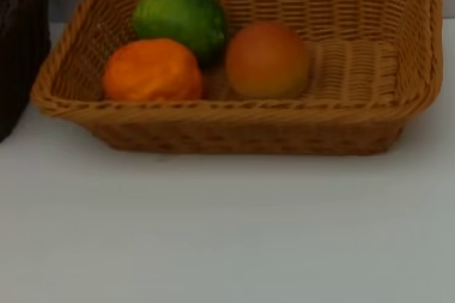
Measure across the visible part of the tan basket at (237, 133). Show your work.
Physical span ≈ 29.3 cm
Edges: (47, 59), (443, 59)
Span in pixels = 443 - 47 = 396 px
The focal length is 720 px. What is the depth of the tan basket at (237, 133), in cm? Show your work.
Depth = focal length * physical span / span in pixels = 720 * 29.3 / 396 = 53.3 cm
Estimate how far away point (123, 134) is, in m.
0.544
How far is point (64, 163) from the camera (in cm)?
57.8
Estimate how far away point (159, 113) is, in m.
0.500
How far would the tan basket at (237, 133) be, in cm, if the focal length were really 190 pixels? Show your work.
Depth = focal length * physical span / span in pixels = 190 * 29.3 / 396 = 14.1 cm
